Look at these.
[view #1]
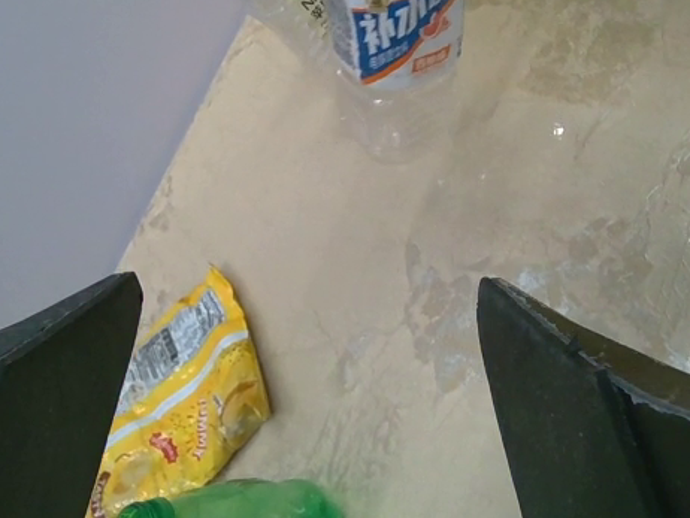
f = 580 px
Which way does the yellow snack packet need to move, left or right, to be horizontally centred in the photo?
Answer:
Right
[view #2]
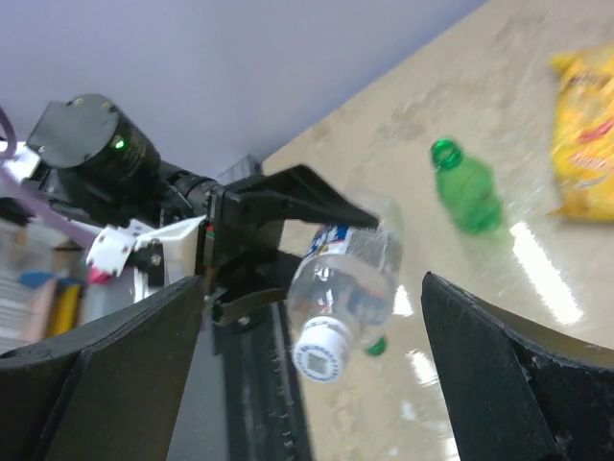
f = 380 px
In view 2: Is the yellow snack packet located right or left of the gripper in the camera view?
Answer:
Right
